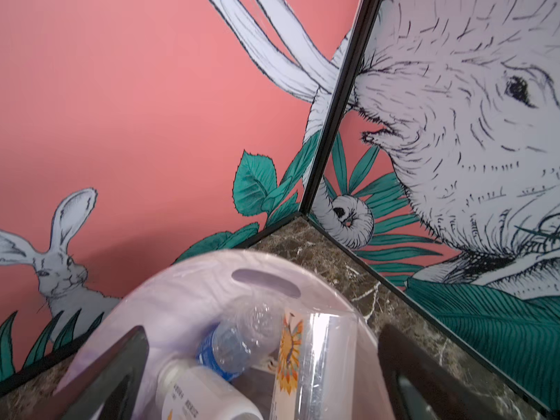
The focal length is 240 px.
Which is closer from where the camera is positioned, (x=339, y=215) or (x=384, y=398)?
(x=384, y=398)

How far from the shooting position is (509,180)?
48.6 cm

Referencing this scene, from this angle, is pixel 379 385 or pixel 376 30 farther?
pixel 376 30

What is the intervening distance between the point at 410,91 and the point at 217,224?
531mm

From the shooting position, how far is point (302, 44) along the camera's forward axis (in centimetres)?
48.3

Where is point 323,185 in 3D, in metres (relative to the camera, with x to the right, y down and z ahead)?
(0.141, -0.078, 0.805)

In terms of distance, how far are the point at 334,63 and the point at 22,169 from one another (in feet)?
2.034

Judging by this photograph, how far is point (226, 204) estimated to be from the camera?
0.571 m

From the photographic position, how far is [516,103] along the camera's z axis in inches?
17.42

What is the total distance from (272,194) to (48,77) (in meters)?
0.524

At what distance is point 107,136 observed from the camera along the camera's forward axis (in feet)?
1.025

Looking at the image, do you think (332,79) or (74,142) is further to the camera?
(332,79)

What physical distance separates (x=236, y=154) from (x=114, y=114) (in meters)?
0.245

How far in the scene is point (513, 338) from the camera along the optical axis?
0.576m

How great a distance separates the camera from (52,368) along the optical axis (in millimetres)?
387

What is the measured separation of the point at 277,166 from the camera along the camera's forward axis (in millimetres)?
643

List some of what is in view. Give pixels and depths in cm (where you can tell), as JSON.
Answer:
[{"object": "blue-labelled bottle", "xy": [226, 349]}, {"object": "white-capped bottle", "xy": [201, 396]}, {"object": "lilac bag", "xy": [167, 302], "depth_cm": 25.2}]

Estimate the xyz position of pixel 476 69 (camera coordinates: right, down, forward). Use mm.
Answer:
(363, -243, 461)
